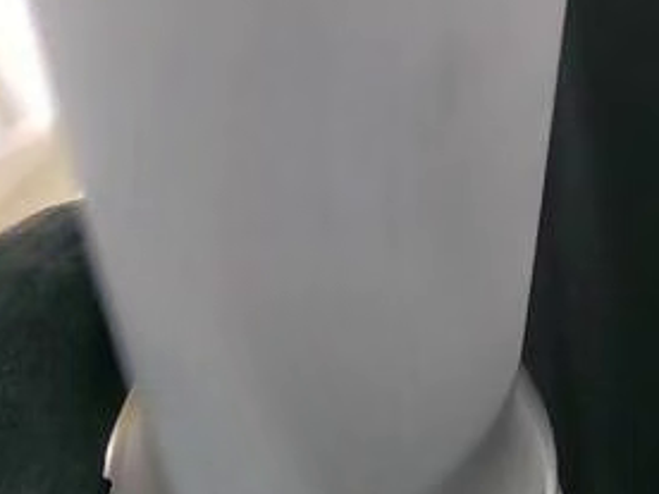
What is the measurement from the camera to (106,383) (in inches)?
3.06

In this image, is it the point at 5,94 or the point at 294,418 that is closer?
the point at 294,418

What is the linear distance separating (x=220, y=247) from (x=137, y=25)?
1.6 cm

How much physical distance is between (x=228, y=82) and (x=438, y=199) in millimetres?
15

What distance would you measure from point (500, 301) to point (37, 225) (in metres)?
0.038

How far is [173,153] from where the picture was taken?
63 millimetres

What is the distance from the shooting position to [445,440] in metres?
0.080

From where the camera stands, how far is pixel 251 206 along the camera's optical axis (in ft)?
0.207

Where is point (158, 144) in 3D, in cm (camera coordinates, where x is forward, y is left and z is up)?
(6.3, 1.1, 0.7)

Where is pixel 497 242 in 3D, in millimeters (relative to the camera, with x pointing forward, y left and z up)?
(68, -12, 0)

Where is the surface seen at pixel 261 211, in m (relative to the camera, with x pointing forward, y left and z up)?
(0.063, 0.004, 0.002)

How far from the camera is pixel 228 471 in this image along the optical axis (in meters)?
0.079

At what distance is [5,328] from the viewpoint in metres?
0.071

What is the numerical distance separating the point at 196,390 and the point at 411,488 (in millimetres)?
21

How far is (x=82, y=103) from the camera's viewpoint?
0.066 meters

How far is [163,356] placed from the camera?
0.074 meters

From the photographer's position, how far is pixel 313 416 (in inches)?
2.92

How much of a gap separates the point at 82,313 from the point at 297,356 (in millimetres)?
17

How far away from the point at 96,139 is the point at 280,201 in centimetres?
1.4

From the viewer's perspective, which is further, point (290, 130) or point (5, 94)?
point (5, 94)
